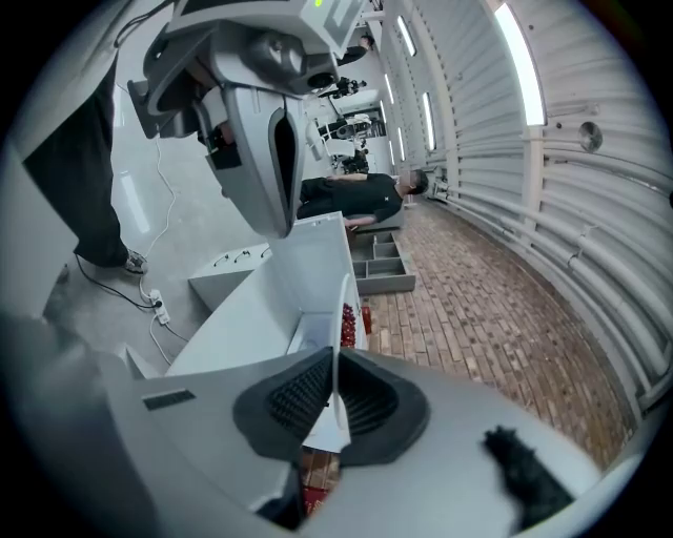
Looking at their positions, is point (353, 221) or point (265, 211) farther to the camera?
point (353, 221)

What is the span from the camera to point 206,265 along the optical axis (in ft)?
2.737

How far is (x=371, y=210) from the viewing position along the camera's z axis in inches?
53.16

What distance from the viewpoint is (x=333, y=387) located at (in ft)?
0.314

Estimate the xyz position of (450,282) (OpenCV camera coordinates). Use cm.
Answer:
(82.5, 9.1, 102.7)

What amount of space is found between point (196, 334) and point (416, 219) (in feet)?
8.896

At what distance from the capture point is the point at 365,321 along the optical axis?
0.792 metres

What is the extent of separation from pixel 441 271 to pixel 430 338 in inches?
25.36

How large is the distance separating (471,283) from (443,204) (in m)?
2.535

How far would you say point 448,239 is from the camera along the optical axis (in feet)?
5.124

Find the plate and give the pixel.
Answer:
(338,306)

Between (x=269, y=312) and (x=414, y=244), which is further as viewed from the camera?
(x=414, y=244)

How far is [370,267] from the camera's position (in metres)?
1.284

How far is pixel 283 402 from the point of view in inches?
2.10

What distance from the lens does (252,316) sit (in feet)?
1.283

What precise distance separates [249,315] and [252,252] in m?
0.497

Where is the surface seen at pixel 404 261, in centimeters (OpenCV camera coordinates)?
(49.8, -6.5, 114.8)
